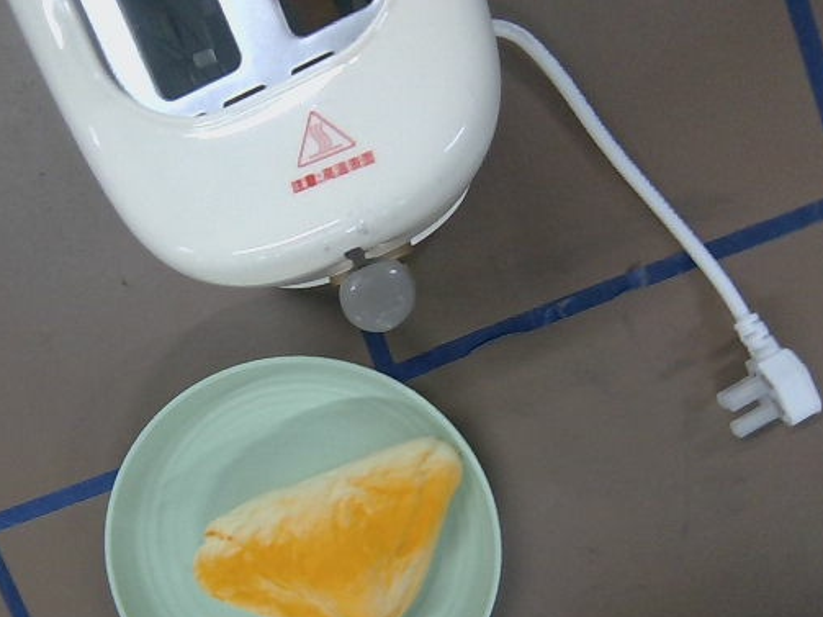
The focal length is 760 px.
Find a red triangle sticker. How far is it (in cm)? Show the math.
Position in the image: (323, 139)
Edges: (302, 138), (351, 147)
Span in the image = √((351 - 302)² + (147 - 138)²) = 50 px
Physical span ≈ 1.4 cm
Depth = focal length × physical span / span in the image = 760 × 1.4 / 50 = 21.3 cm
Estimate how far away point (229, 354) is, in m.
0.39
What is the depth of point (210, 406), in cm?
38.2
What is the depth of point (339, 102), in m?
0.22
